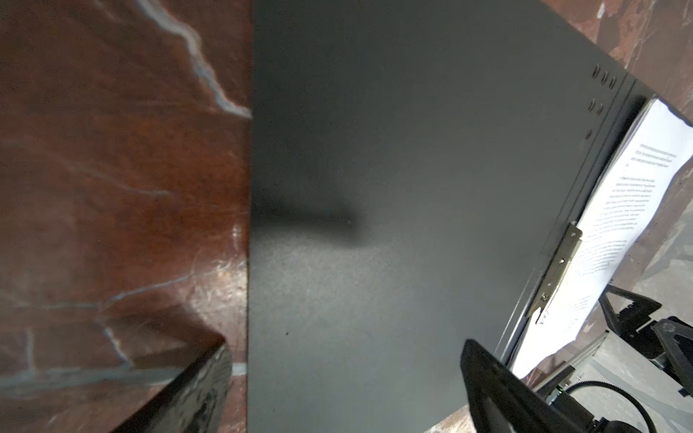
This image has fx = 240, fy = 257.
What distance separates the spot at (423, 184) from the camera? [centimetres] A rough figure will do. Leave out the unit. 11
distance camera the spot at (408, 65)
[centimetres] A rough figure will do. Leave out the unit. 9
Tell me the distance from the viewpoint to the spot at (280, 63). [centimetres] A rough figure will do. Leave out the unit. 7
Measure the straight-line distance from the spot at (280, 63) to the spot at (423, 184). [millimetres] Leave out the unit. 74
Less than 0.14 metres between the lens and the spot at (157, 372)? yes
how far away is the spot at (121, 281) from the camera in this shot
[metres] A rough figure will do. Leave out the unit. 0.07
